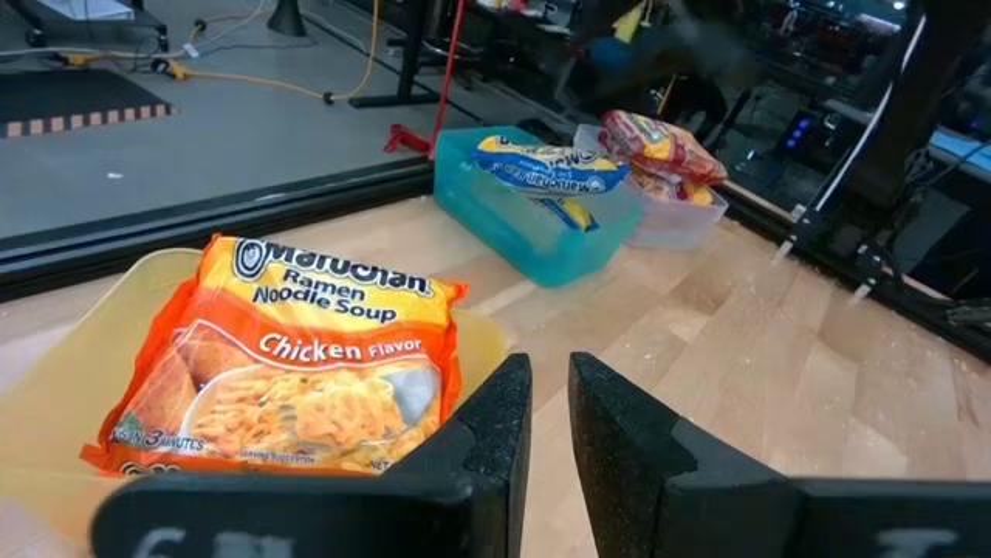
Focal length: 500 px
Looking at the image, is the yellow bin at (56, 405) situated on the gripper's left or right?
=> left
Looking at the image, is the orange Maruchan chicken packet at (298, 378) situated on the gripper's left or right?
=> left
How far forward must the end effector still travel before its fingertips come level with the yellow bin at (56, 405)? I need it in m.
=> 0.065
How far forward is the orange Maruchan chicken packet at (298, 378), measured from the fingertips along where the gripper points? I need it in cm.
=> 8.1
